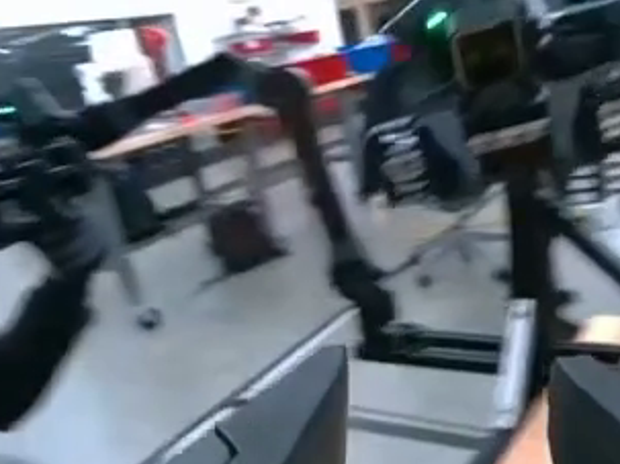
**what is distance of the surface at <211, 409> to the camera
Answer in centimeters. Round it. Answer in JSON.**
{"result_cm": 269}

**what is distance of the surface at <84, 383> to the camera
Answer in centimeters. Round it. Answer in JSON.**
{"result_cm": 323}

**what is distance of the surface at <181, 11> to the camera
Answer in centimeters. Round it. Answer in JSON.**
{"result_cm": 602}

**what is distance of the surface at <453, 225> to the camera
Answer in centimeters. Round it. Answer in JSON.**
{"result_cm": 423}

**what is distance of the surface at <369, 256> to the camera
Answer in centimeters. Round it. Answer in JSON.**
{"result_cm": 94}

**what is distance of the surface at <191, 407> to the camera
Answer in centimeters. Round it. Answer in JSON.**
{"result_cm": 275}

